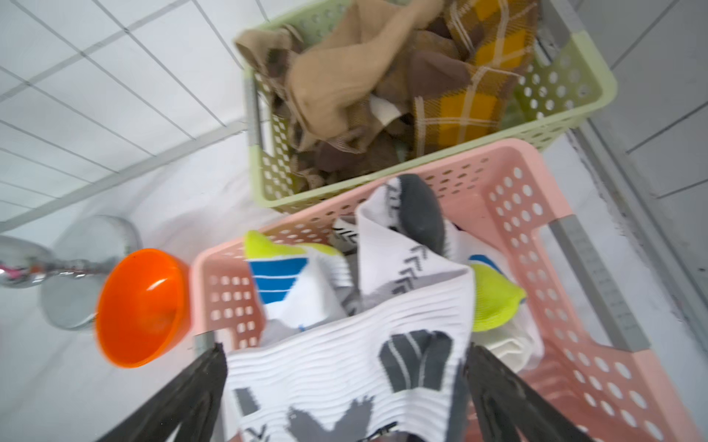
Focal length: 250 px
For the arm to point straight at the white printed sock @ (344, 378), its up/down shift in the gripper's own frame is 8 centimeters down.
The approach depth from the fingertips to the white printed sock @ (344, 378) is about 5 centimeters.
